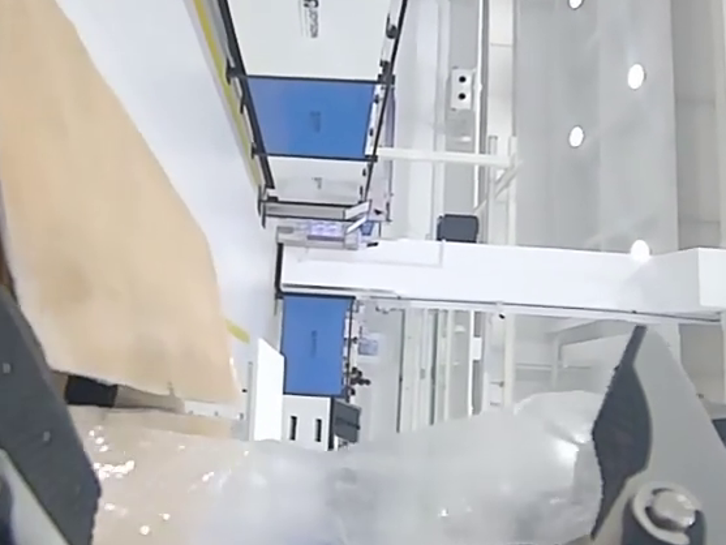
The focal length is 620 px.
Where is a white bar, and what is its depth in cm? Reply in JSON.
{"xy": [697, 283], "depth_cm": 530.9}
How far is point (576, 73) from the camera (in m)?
6.829
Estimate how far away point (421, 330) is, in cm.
733.2
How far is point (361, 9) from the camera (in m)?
3.293
